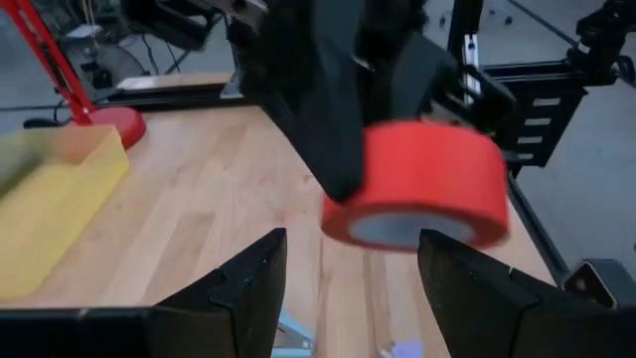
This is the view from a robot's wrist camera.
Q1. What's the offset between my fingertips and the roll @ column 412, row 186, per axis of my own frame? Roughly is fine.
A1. 1 inch to the right, 1 inch up, 1 inch back

